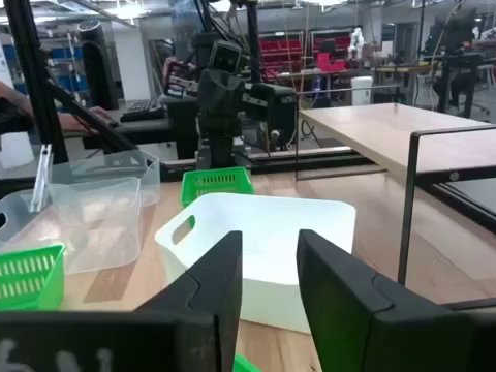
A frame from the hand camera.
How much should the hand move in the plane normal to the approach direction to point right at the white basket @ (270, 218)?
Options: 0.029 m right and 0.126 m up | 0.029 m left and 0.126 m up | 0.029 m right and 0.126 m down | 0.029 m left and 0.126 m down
0.029 m right and 0.126 m down
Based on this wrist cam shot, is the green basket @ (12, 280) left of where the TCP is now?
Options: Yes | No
Yes
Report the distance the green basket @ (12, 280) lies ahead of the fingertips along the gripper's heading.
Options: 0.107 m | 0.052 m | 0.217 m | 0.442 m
0.217 m
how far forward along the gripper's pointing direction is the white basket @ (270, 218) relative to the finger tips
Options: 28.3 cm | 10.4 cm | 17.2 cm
28.3 cm
